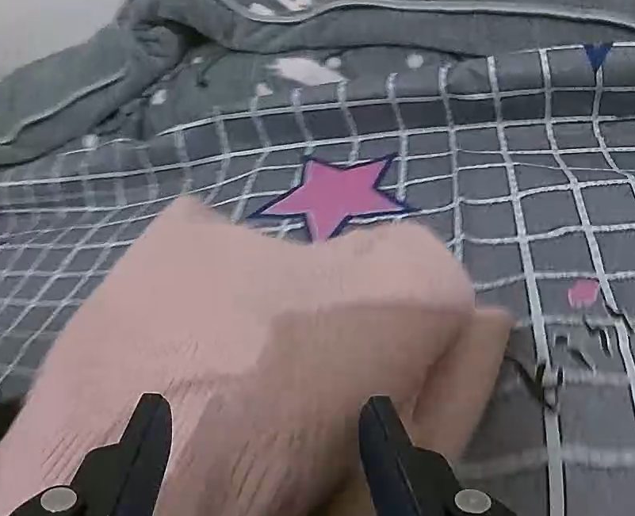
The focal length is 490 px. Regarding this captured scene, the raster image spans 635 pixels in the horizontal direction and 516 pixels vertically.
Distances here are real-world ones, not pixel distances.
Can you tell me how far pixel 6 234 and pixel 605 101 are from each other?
0.645 meters

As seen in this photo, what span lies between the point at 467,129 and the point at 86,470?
383 mm

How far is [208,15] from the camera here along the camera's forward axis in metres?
0.454

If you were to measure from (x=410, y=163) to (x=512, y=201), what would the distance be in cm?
10.3

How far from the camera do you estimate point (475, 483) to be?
0.515ft

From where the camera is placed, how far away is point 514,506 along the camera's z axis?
0.473 feet

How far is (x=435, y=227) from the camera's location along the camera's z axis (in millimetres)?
307

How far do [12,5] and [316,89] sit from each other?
97.2 cm

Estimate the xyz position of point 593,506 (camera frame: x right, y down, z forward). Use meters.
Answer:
(0.099, 0.083, 0.134)

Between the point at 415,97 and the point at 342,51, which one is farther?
the point at 342,51

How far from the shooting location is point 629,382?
6.85 inches

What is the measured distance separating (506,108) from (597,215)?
0.133m

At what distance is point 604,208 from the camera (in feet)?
0.895

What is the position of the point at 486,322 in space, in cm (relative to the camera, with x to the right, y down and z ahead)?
(6.9, 2.5, 18.9)

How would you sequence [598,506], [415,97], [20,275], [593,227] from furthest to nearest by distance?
[20,275]
[415,97]
[593,227]
[598,506]

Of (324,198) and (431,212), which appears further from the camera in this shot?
(324,198)

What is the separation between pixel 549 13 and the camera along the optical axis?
1.104ft

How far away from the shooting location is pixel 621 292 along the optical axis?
221 mm

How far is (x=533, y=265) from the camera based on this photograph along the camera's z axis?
0.839 feet

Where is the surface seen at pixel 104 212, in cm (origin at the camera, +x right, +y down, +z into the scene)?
(-22.7, -5.1, 48.8)

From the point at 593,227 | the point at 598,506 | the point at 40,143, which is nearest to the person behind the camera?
the point at 598,506

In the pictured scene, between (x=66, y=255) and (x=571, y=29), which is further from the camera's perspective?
(x=66, y=255)

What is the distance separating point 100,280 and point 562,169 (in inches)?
14.41
